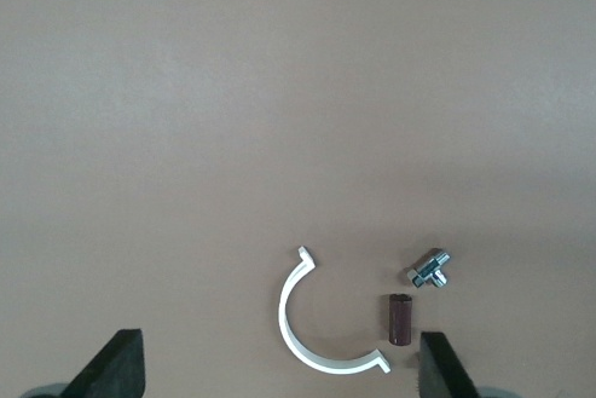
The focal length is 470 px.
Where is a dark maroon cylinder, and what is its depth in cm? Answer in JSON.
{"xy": [399, 303], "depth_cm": 60.2}
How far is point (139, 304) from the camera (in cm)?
62.6
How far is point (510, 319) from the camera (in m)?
0.630
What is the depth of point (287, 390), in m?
0.639
